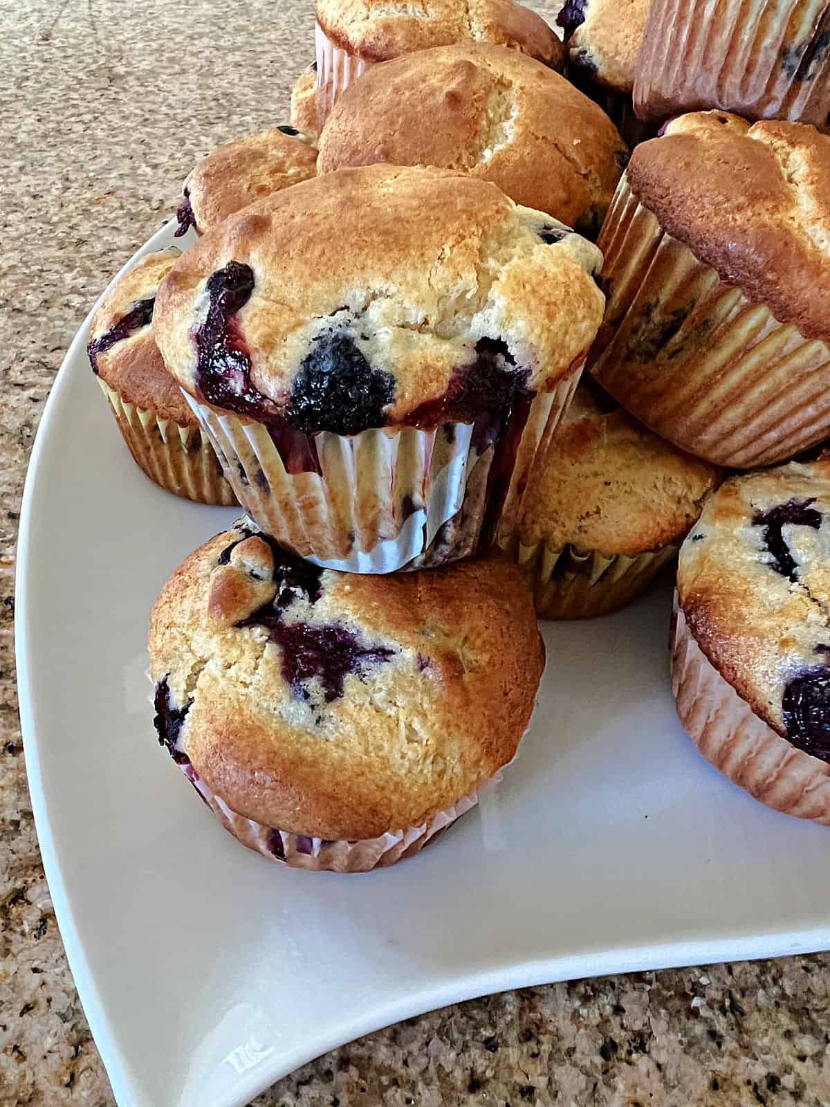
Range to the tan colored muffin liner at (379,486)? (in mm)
About 238mm.
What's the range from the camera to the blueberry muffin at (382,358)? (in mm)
About 219mm.
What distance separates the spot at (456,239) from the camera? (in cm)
About 22.6cm.
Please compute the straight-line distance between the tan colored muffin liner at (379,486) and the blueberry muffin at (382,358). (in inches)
About 1.1in.
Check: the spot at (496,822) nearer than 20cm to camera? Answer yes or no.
No.
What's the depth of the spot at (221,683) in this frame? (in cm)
About 24.3cm.
